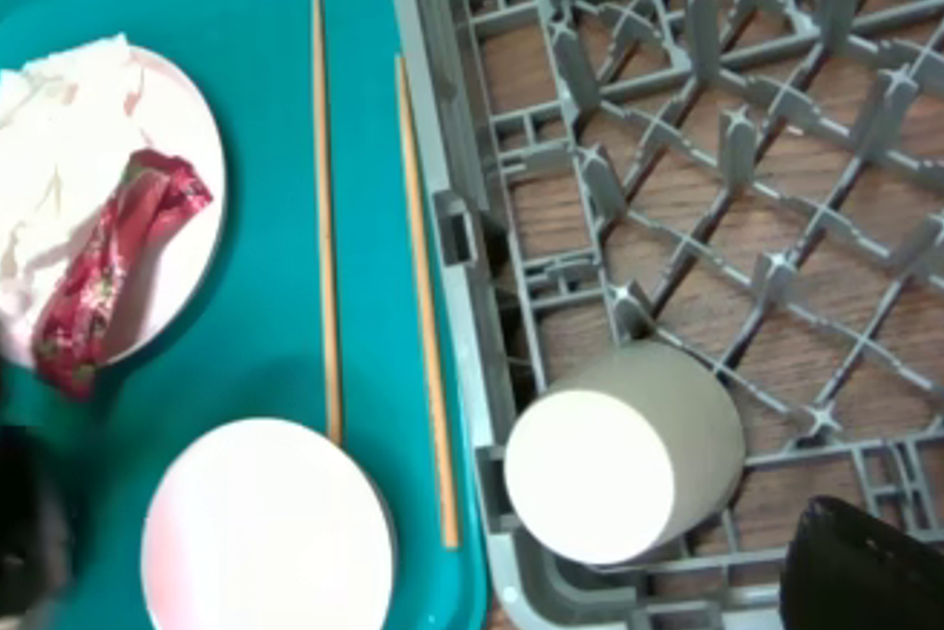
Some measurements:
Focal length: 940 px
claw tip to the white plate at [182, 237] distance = 41.4 cm
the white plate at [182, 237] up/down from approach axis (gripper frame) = down: 15.3 cm
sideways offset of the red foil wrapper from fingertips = left: 11.9 cm
